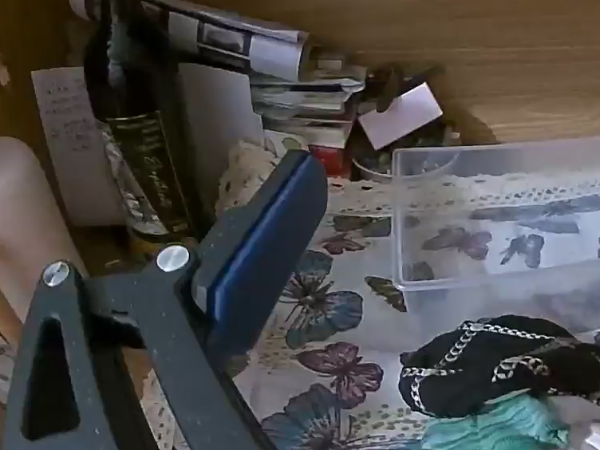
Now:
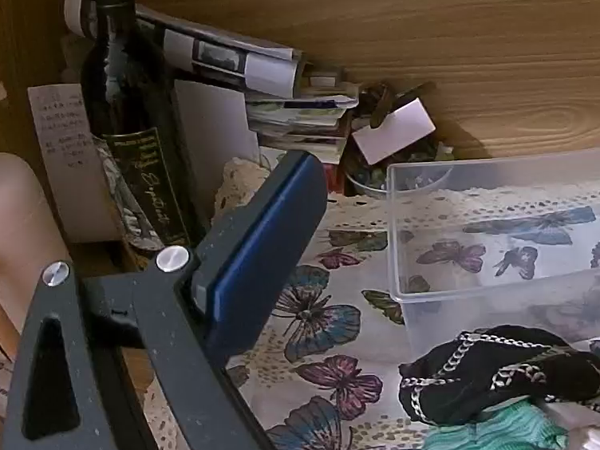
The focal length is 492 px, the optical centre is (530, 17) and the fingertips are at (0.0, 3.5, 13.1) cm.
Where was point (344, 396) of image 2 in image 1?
[344, 384]
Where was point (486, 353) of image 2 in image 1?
[489, 344]
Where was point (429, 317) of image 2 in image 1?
[432, 305]
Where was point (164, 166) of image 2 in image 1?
[167, 150]
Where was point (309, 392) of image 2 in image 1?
[310, 379]
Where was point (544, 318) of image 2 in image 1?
[549, 308]
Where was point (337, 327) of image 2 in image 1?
[339, 313]
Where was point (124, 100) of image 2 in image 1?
[127, 83]
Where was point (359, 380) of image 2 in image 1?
[360, 368]
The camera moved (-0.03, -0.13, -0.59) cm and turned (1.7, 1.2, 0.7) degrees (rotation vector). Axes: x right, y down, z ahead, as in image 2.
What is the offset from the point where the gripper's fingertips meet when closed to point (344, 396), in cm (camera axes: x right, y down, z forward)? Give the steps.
In image 1: (344, 384)
Lens distortion: too large to triangulate
Estimated depth ~ 21.5 cm
Right of the camera ~ -11.2 cm
Down from the camera ~ 22.9 cm
Offset = (right, down, depth) - fingertips = (-11.2, 22.9, 21.5) - (0.0, 3.5, 13.1) = (-11.2, 19.4, 8.4) cm
Between the fingers? no
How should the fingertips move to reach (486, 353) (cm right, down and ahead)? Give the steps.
In image 1: (489, 344)
Lens distortion: too large to triangulate
Estimated depth ~ 21.2 cm
Right of the camera ~ -2.3 cm
Down from the camera ~ 17.5 cm
Offset = (right, down, depth) - fingertips = (-2.3, 17.5, 21.2) - (0.0, 3.5, 13.1) = (-2.3, 14.0, 8.1) cm
Between the fingers? no
